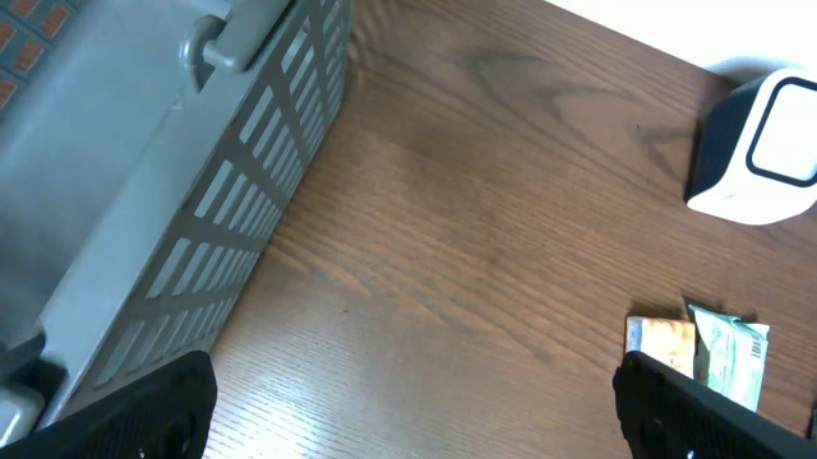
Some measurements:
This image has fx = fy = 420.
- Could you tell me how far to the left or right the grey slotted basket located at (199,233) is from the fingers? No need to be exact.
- Estimate: 0.09 metres left.
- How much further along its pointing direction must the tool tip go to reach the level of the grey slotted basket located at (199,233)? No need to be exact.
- Around 0.09 metres forward.
